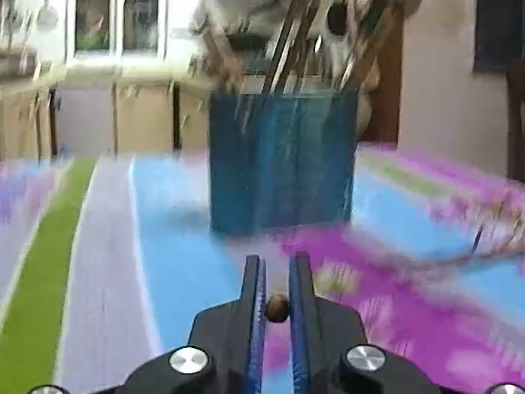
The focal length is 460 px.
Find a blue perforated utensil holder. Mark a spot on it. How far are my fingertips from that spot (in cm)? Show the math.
Where the fingertips would meet: pixel (277, 280), depth ≈ 13.1 cm
Blue perforated utensil holder: pixel (282, 154), depth ≈ 42.0 cm
Ahead = object depth - fingertip depth = 42.0 - 13.1 = 28.9 cm
Right of the fingertips ≈ 0.4 cm
Down from the fingertips ≈ -3.9 cm
Straight-line distance = √(ahead² + right² + down²) = √(28.9² + 0.4² + (-3.9)²) = 29.2 cm
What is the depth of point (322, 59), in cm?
189.6
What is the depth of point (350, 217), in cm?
47.3
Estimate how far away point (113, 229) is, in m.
0.435
